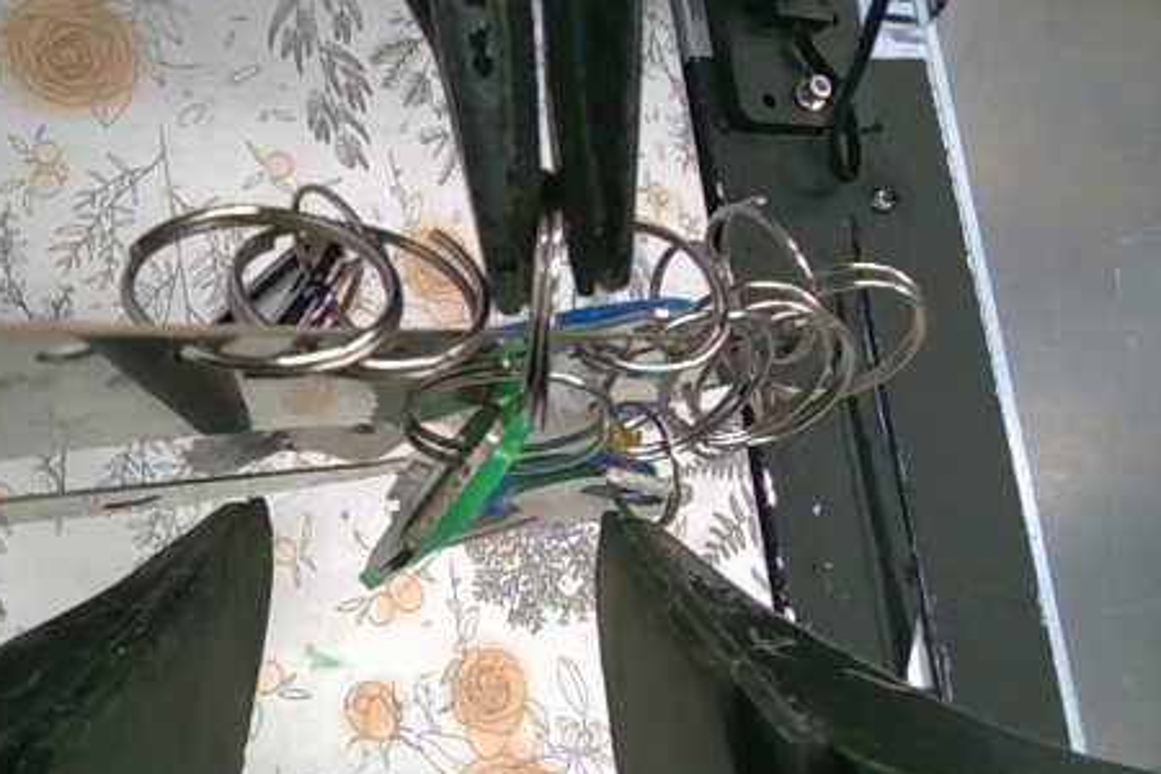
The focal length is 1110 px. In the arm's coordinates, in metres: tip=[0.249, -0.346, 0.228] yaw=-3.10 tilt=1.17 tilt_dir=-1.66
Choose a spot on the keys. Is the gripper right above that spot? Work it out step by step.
Keys: pixel (486, 473)
Going straight down, the gripper lands at: (430, 543)
Error right in the picture ≈ -0.003 m
Error up in the picture ≈ 0.003 m
Picture right, in the arm's axes = (cos(yaw), sin(yaw)) = (cos(-3.10), sin(-3.10)) = (-0.999, -0.042)
Picture up, in the arm's axes = (-sin(yaw), cos(yaw)) = (0.042, -0.999)
Move = error right × picture right + error up × picture up = -0.003 × (-0.999, -0.042) + 0.003 × (0.042, -0.999) = (0.003, -0.003) m
Goal = tip + move = (0.249, -0.346) + (0.003, -0.003) = (0.252, -0.349) m
Distance to move = √(0.003² + (-0.003)²) = 0.004 m
Lined up (within 0.02 m)? 0.004 < 0.02, so yes
